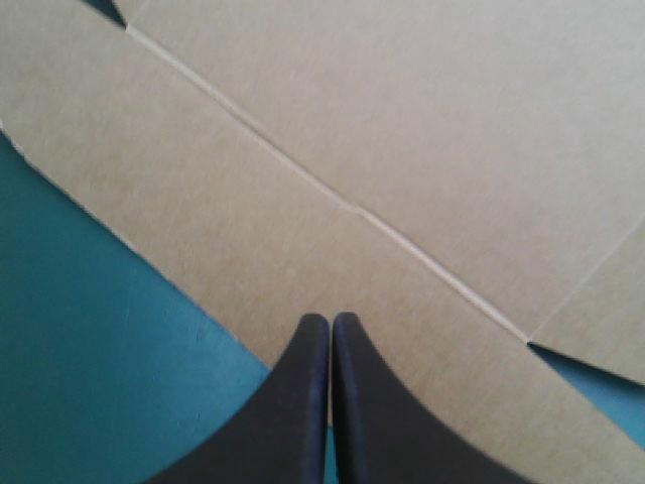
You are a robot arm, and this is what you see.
1. Is the point at (x=402, y=452) nearer to the camera than the point at (x=296, y=375), or the other way round?
the point at (x=402, y=452)
2. Is the point at (x=305, y=324) nearer to the camera than the point at (x=443, y=427), or the other way round?
the point at (x=443, y=427)
3. What distance is the point at (x=288, y=413) from the camera at?
about 77 mm
4. What's the camera depth reading for the point at (x=243, y=457)?
about 65 mm
5. How far away from the viewer does the point at (x=286, y=398) sit?
about 81 mm
6. Distance between the point at (x=296, y=375) and the point at (x=402, y=452) please
about 28 mm
7. Can you measure the point at (x=288, y=413) to the point at (x=443, y=427)?
about 23 mm
